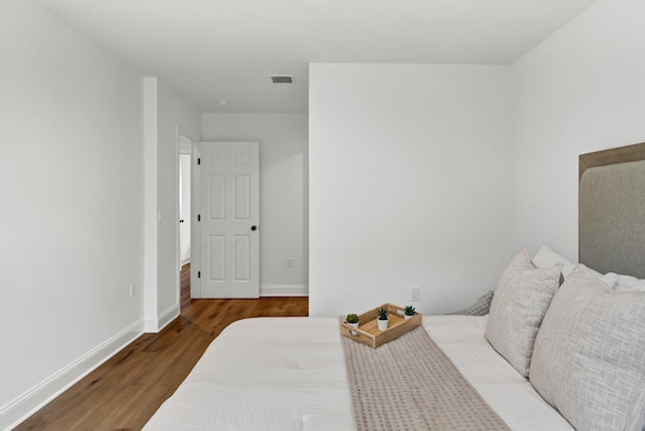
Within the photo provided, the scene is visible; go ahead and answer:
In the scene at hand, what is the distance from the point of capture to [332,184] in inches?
129

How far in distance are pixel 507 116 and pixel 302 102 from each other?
2271 mm

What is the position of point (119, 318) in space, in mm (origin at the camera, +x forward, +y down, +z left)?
(3252, 855, 1692)

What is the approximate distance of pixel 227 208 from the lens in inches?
198

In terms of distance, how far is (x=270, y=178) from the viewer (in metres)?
5.12

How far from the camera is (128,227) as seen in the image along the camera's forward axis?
339 cm

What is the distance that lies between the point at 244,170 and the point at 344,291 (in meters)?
2.43

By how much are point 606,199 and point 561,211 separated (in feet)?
1.99

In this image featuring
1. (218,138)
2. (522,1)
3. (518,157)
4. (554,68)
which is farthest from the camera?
(218,138)

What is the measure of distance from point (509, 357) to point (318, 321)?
103 cm

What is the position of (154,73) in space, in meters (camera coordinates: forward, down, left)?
(3.53, -1.30, 1.54)

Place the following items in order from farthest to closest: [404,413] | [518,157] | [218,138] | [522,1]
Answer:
[218,138], [518,157], [522,1], [404,413]

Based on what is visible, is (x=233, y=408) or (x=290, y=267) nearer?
(x=233, y=408)

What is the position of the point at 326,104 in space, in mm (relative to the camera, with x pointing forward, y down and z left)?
(3252, -947, -40)

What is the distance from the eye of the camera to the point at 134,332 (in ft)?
11.5

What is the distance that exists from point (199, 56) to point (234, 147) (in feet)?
6.51

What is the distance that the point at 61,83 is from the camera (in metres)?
2.52

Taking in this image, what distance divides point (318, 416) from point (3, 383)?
74.1 inches

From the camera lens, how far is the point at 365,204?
10.8 feet

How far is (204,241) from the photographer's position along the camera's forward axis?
502cm

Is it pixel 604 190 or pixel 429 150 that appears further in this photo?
pixel 429 150

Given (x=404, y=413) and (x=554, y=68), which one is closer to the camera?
(x=404, y=413)

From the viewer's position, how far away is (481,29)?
101 inches
